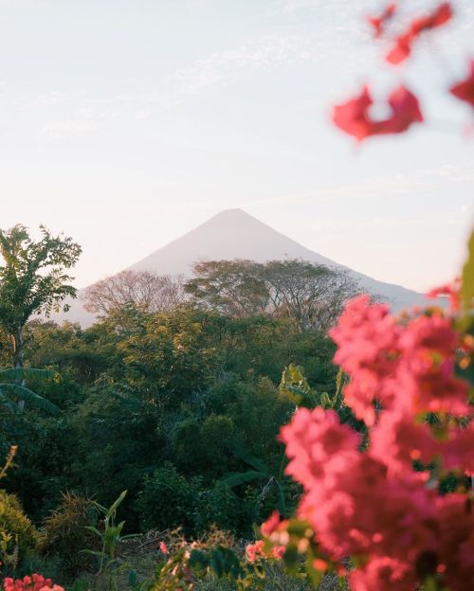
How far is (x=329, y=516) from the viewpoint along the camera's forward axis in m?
1.34

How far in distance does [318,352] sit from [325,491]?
62.9 ft

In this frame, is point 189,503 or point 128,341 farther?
point 128,341

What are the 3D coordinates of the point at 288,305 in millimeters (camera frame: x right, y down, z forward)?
(2127, 410, 29016)

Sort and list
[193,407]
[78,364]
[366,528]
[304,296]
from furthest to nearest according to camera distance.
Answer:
[304,296] > [78,364] > [193,407] > [366,528]

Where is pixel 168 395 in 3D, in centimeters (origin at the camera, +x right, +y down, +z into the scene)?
(-125, 182, 1281)

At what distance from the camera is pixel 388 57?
1.18 m

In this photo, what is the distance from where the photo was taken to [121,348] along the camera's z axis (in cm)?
1350

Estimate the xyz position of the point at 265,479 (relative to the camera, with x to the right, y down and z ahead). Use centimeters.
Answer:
(49, 311, 1190)

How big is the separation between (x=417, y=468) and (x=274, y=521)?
34.4ft

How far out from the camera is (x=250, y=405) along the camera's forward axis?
41.5 feet

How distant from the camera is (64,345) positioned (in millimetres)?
23109

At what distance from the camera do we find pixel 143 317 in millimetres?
15492

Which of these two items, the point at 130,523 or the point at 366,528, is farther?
the point at 130,523

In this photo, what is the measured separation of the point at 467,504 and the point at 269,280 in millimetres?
28190

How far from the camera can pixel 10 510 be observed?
27.5ft

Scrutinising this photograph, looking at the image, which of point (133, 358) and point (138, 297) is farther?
point (138, 297)

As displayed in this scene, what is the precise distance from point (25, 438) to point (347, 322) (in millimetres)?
12123

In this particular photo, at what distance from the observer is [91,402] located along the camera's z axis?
1398 cm

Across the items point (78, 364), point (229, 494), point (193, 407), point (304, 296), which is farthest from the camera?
point (304, 296)

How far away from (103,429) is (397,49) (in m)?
12.0

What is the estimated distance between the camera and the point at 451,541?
1329 mm

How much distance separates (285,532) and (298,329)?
24716mm
